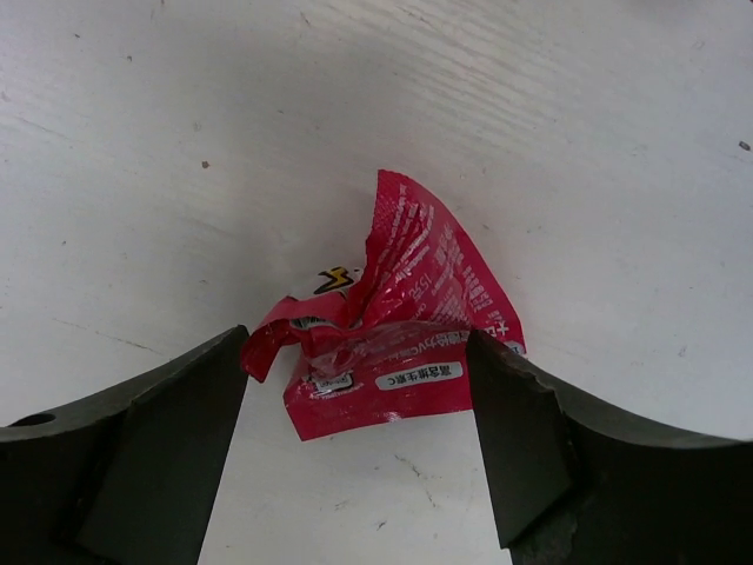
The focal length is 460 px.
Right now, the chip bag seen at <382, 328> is 1.2 in from the gripper tips.
